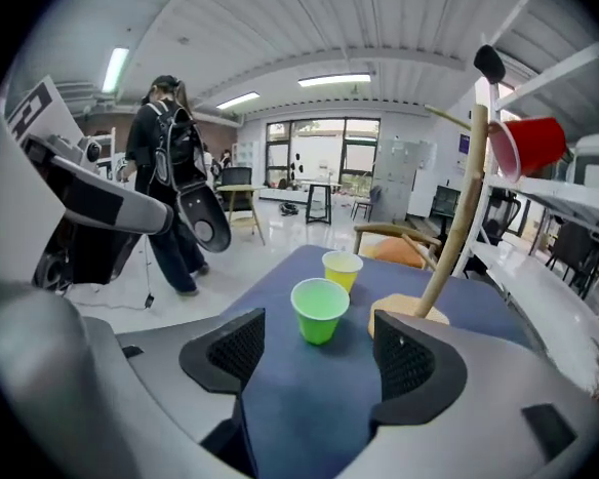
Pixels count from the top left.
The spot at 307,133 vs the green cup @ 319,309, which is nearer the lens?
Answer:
green cup @ 319,309
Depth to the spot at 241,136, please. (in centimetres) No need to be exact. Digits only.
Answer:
460
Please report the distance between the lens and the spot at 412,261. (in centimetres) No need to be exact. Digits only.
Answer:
97
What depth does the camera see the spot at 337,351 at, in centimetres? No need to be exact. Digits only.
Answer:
19
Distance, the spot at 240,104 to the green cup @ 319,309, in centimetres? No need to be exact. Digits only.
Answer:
529
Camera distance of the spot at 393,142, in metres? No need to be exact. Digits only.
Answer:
2.58
